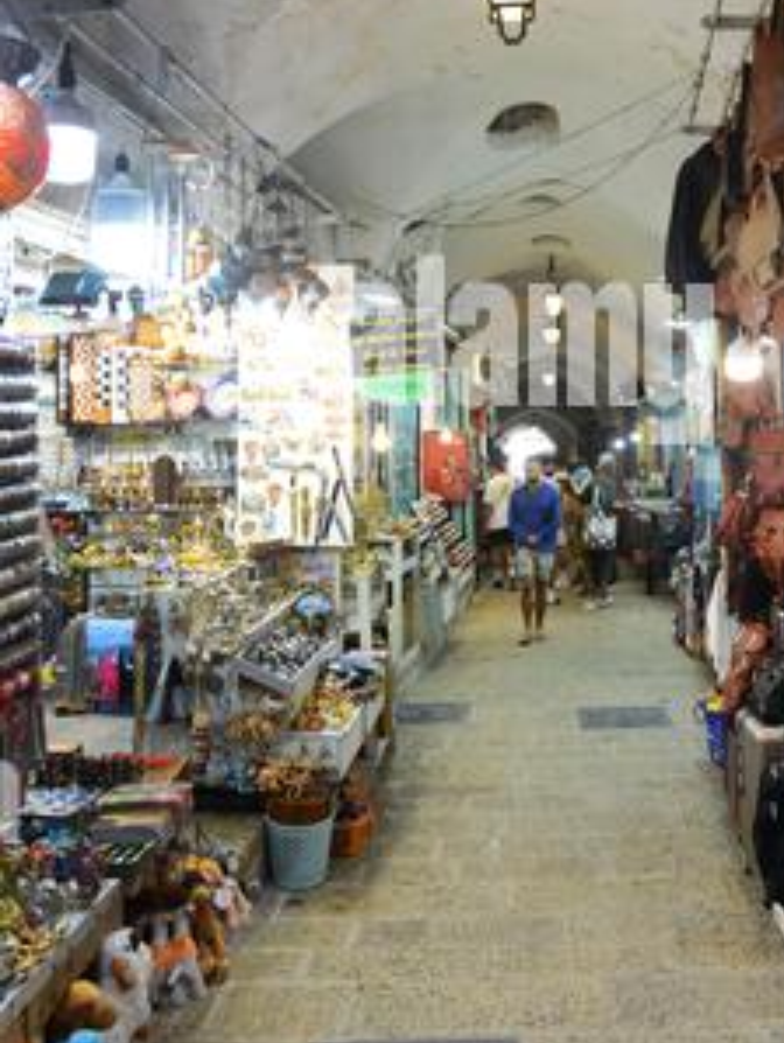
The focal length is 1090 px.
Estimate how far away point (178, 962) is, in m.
4.32
